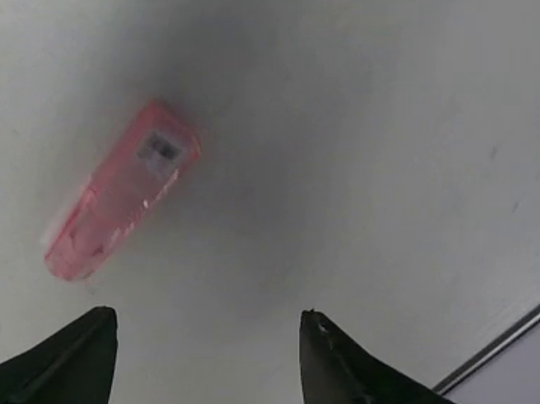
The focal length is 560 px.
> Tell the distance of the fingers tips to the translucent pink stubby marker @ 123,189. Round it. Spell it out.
eight centimetres
